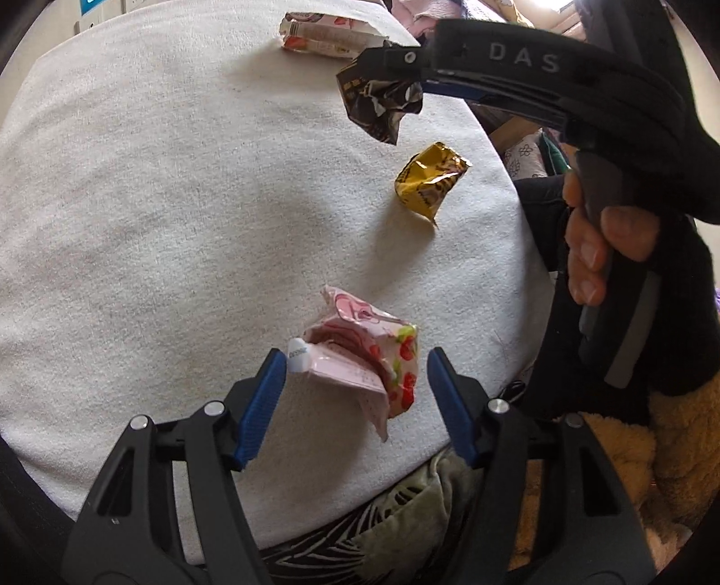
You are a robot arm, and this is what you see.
Between the point at <417, 512> and the point at <231, 407>, the one lying at greater depth is the point at <417, 512>.
Going straight from the point at <491, 394> to the point at <548, 341> covers 2.5 inches.
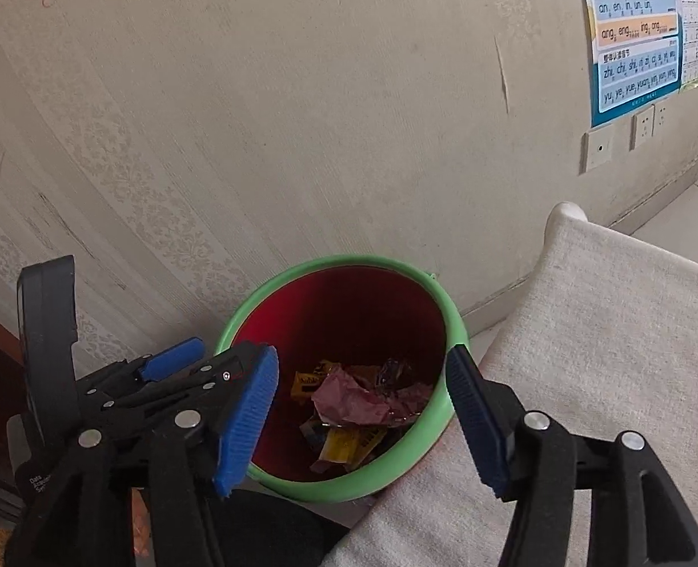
Between the point at <136, 77> and the point at <623, 126>, the one lying at greater depth is the point at <623, 126>.
Going straight from the point at <136, 77> to the point at <626, 274> covers 20.6 inches.
